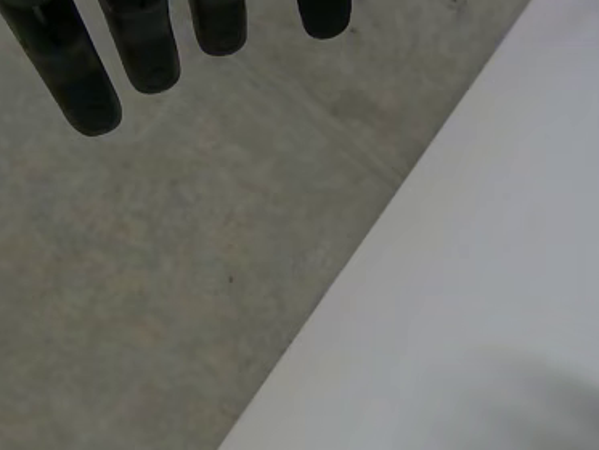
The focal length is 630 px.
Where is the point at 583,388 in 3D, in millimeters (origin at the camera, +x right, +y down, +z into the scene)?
(143, 82, 303)

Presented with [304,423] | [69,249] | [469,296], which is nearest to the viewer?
[469,296]

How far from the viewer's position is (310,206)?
72.7 cm

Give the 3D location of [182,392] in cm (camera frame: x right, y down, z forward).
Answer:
(-13.1, 18.8, 70.2)

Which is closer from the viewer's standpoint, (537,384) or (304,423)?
(537,384)

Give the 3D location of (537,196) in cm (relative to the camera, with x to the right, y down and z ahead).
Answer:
(17.5, -2.1, 45.6)

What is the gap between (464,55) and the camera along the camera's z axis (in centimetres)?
76.3

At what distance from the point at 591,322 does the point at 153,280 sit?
1.573ft

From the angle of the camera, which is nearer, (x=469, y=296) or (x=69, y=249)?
(x=469, y=296)

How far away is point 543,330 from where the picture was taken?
1.168 feet

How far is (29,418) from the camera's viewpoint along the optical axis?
66.5 cm

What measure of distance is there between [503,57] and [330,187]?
9.85 inches

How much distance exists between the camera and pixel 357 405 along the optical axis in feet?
1.61

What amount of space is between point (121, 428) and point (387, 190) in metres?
0.40

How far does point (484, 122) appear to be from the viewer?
2.119 ft

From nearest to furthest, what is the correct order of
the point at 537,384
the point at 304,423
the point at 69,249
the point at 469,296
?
the point at 537,384
the point at 469,296
the point at 304,423
the point at 69,249

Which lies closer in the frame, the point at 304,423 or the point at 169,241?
the point at 304,423

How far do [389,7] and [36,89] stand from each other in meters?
0.39

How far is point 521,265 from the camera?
418mm

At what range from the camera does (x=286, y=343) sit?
0.73 metres

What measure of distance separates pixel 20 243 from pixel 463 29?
0.55 meters

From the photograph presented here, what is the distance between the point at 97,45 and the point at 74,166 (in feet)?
0.41

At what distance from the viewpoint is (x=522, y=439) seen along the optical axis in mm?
314
